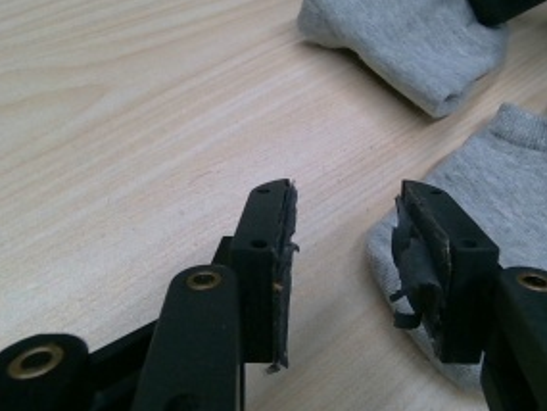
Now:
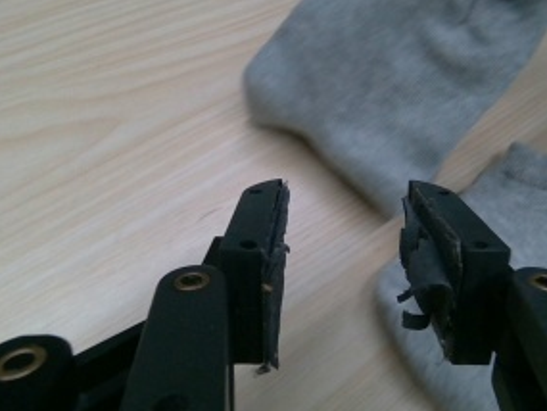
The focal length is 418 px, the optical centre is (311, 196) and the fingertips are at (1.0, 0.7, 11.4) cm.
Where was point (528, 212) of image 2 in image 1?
[518, 171]
